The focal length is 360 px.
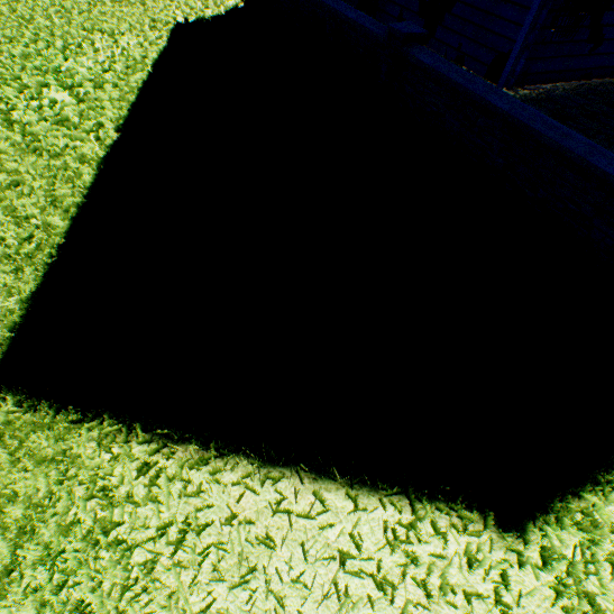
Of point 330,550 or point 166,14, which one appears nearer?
point 330,550

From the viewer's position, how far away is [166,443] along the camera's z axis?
2.31m

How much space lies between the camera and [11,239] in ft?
11.4

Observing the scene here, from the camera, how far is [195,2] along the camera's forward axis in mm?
9557

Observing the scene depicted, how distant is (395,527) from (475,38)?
29.0ft

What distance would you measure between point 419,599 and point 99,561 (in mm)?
1745

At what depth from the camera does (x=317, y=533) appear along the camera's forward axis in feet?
6.82

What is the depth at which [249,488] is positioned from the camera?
2.18 m

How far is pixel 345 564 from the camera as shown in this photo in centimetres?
195

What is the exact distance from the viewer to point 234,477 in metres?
2.24

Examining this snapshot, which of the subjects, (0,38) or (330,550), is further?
(0,38)

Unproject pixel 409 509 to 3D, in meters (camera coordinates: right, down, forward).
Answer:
(0.63, 1.26, 2.20)

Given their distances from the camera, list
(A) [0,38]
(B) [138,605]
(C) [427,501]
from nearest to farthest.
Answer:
(B) [138,605], (C) [427,501], (A) [0,38]

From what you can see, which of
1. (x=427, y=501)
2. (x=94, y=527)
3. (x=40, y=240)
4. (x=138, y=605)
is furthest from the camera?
(x=40, y=240)

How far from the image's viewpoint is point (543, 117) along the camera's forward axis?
405 centimetres

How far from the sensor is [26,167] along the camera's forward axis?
13.7 feet

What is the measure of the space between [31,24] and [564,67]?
35.3 ft

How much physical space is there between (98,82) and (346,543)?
288 inches

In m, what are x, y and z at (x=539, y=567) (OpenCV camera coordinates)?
(1.33, 1.50, 2.03)

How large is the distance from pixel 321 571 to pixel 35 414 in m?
2.05

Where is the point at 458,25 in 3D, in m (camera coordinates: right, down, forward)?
(3.10, -5.76, 7.55)

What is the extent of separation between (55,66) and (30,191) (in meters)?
3.82
